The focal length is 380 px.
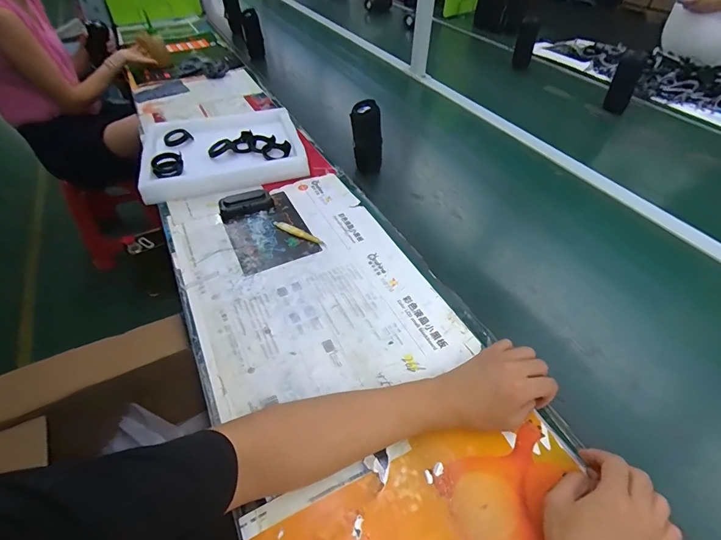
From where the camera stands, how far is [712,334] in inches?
31.02

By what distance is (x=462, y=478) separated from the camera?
1.410 ft

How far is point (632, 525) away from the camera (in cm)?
34.7

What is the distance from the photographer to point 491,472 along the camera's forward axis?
0.434m

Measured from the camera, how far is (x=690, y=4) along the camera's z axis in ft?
4.319

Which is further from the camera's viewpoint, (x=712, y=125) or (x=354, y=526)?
(x=712, y=125)

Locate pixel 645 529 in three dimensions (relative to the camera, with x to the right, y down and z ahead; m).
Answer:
(0.264, 0.241, 0.348)

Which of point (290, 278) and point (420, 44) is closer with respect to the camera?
point (290, 278)

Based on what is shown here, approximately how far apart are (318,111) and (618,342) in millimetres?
1145

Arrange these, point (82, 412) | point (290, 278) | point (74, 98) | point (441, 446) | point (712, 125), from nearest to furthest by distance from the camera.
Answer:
1. point (441, 446)
2. point (290, 278)
3. point (82, 412)
4. point (712, 125)
5. point (74, 98)

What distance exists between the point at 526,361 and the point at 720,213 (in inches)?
52.10

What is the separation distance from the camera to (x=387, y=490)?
0.421 metres

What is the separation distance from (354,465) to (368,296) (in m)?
0.262

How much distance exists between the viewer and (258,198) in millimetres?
776

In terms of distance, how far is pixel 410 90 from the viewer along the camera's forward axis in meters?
1.397

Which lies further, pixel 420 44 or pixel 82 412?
pixel 420 44

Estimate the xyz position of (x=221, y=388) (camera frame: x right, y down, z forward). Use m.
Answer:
(-0.190, 0.162, 0.511)

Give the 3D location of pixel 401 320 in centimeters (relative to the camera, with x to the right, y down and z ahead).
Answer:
(6.4, 7.9, 58.4)

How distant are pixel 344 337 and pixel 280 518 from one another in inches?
9.35

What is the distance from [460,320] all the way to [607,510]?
282 mm

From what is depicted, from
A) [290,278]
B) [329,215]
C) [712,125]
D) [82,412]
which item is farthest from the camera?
[712,125]

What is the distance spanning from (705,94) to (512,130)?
2.112 ft

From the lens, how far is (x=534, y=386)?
43.8 cm
